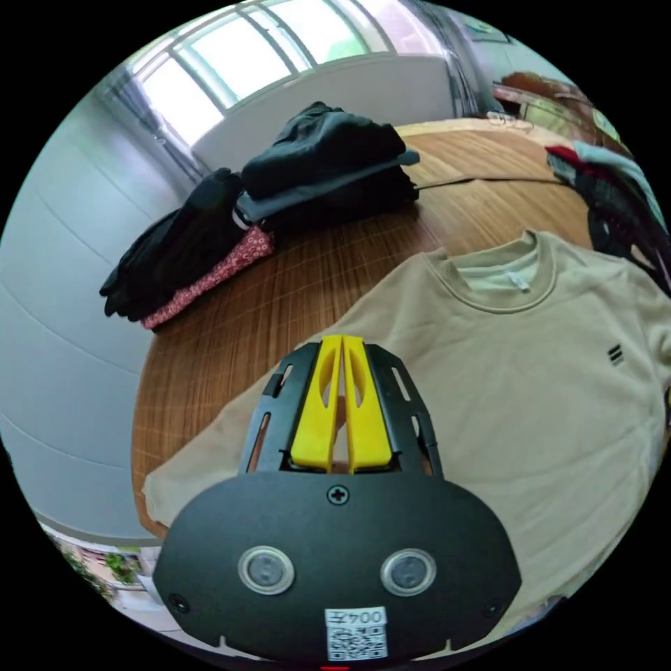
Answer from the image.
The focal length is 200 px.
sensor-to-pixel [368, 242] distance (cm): 35
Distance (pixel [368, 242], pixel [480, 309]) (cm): 24
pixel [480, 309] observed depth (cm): 22
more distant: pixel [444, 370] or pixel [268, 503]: pixel [444, 370]
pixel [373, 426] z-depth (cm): 7
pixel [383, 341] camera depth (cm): 24
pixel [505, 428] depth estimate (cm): 15
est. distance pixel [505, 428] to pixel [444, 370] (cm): 10
